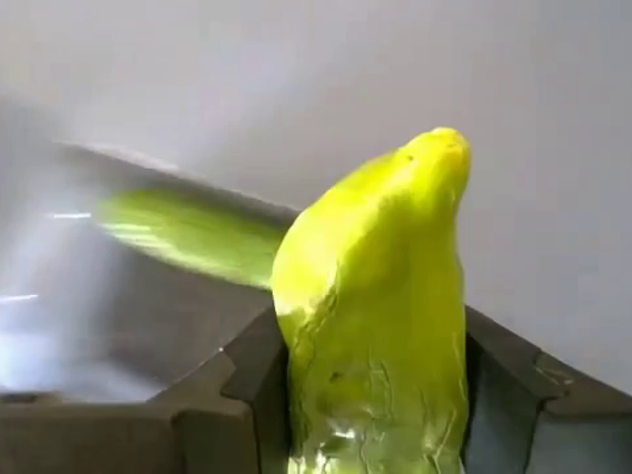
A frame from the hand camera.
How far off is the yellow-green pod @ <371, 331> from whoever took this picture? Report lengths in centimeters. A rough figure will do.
~7 centimeters
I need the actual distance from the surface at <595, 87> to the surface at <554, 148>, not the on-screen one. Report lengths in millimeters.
~45 millimeters
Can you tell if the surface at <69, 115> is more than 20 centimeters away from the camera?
yes
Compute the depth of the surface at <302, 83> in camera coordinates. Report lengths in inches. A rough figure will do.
~11 inches
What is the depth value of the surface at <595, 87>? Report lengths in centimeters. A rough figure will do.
~25 centimeters
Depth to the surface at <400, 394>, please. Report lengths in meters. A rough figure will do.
~0.07 meters
